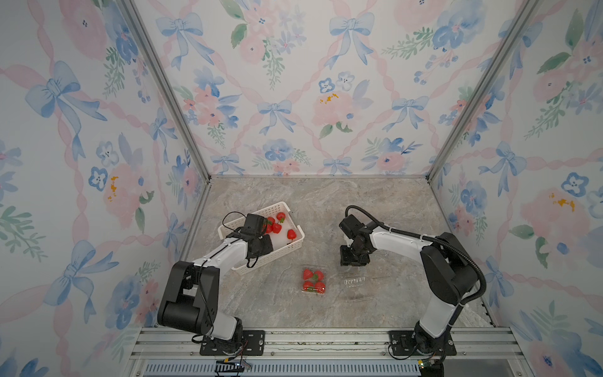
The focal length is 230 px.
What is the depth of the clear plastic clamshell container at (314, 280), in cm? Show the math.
Actual size ≈ 9.8 cm
Endpoints: (301, 280), (327, 280)
Apparent size = 327 − 301 = 26 px
Distance = focal length × actual size / apparent size = 230 × 9.8 / 26 = 86.7 cm
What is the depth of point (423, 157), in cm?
118.3
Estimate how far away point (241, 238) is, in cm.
65.8
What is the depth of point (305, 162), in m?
1.209
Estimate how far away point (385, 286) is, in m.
0.883
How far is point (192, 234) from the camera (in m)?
1.040
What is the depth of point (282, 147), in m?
1.134
